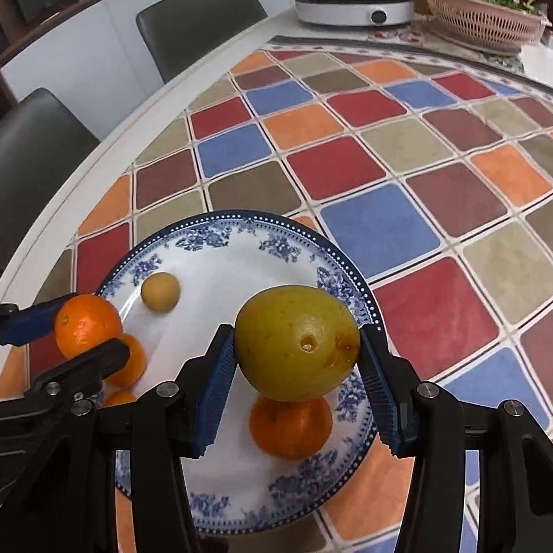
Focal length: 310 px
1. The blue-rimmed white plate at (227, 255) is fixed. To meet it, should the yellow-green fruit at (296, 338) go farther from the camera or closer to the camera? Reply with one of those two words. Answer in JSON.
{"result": "farther"}
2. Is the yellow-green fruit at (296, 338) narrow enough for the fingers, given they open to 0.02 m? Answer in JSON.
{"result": false}
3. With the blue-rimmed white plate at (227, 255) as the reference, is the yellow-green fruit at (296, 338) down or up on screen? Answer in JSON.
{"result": "down"}
